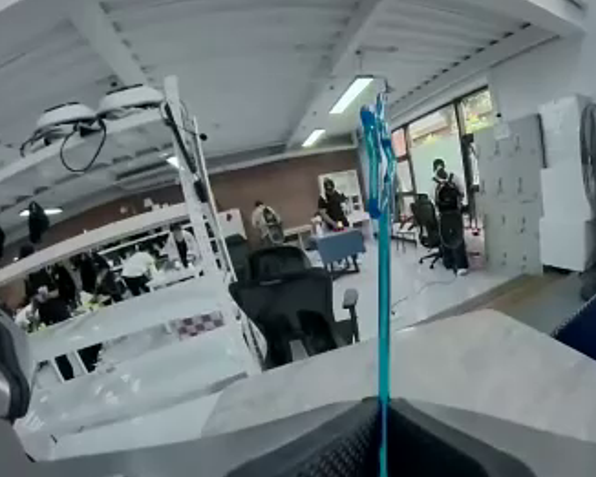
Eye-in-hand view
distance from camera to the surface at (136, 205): 588 centimeters
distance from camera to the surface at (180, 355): 179 centimeters
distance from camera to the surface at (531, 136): 219 centimeters
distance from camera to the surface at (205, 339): 194 centimeters
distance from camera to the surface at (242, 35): 244 centimeters
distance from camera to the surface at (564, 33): 167 centimeters
